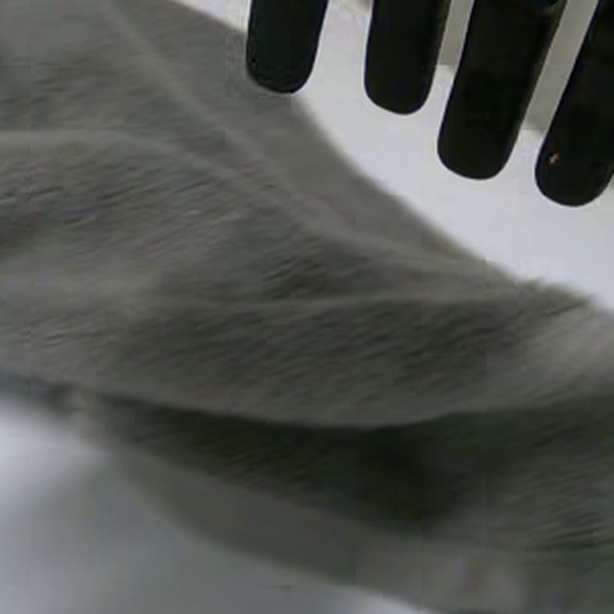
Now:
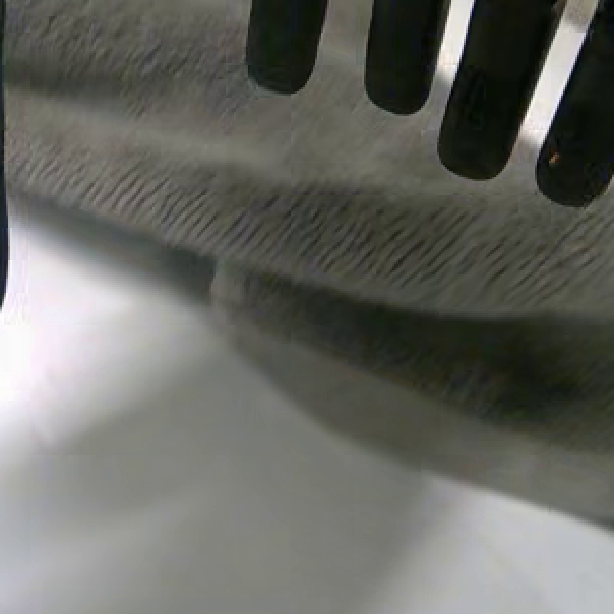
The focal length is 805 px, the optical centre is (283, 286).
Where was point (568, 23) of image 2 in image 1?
hidden
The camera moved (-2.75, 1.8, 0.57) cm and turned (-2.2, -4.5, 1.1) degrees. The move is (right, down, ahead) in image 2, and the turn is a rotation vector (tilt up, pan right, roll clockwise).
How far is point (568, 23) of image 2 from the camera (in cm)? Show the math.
Match in image 1: hidden, so can't triangulate
Depth ≈ 67.3 cm
